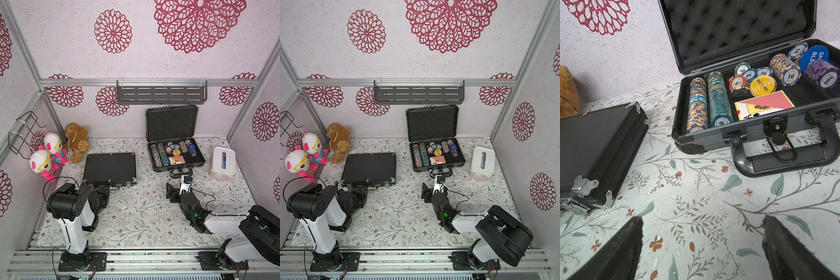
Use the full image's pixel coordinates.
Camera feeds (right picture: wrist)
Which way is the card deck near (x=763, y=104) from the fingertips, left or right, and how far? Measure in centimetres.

Probably 10.6 cm right.

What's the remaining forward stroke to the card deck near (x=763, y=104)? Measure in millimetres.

Estimated 213 mm.

